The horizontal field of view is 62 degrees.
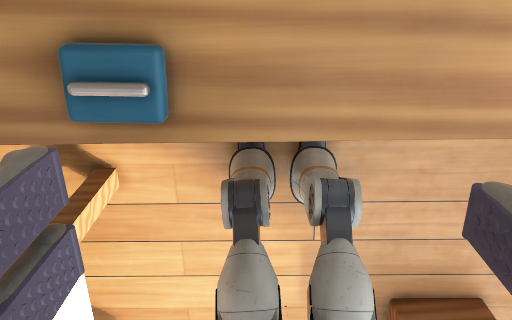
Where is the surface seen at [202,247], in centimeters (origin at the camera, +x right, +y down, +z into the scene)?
(-16.5, 27.0, 132.3)

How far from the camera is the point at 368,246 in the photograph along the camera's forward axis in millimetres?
1313

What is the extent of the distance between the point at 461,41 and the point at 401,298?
1.181 metres

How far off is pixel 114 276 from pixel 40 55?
1.119m

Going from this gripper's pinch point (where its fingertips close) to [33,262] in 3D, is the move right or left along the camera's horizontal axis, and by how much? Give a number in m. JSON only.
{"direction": "left", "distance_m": 0.064}

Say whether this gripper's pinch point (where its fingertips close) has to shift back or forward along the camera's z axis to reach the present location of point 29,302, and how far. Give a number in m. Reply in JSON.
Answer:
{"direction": "back", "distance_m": 0.022}

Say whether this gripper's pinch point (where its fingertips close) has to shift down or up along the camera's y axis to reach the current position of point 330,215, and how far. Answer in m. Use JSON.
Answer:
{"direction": "down", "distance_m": 0.083}

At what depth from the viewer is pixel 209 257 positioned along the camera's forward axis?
1337 millimetres

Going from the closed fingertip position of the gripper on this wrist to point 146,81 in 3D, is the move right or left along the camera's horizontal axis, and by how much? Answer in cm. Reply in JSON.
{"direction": "left", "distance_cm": 9.8}

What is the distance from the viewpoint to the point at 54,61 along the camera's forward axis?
1.280 feet

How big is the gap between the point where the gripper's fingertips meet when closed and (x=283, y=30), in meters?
0.277

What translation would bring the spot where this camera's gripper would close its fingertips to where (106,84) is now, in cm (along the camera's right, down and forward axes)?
(-13.0, -7.9, 23.0)

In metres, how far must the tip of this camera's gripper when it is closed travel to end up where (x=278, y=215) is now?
1.155

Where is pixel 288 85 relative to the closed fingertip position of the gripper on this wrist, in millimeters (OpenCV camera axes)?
(27, -84, 263)

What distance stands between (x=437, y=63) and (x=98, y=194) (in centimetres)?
91.6

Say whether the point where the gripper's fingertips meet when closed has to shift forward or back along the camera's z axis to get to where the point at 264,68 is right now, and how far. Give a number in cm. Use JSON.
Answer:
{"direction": "forward", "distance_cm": 25.8}

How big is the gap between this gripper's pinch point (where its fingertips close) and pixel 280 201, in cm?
113.2

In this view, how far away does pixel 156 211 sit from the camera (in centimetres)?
127.6

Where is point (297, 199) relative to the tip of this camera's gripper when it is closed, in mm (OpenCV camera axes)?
(106, 89, 1001)

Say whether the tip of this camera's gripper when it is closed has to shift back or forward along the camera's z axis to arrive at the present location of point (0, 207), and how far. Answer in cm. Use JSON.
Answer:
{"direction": "back", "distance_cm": 3.4}
